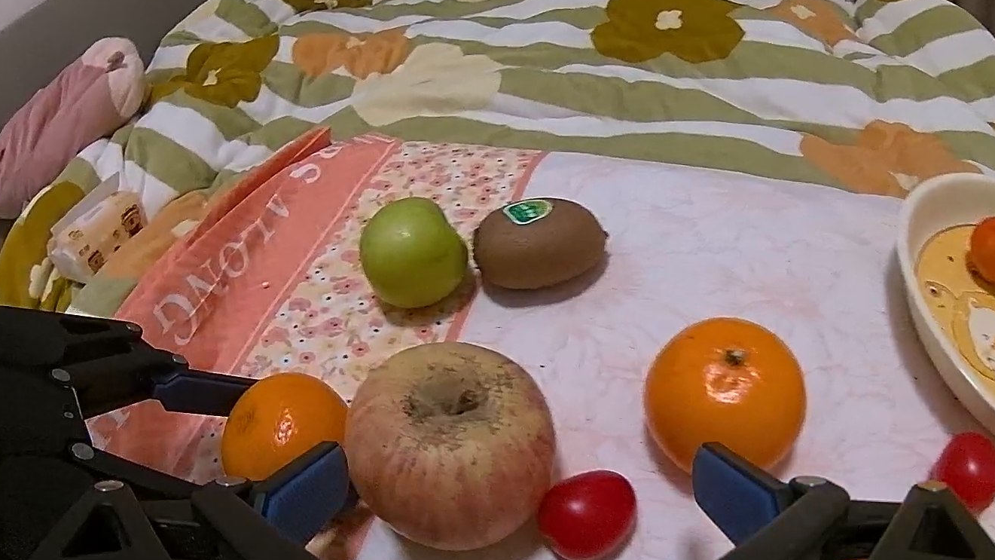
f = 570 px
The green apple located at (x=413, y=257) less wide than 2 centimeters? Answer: no
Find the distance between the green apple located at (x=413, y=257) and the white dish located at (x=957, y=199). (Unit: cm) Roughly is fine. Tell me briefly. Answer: Around 31 centimeters, point to point.
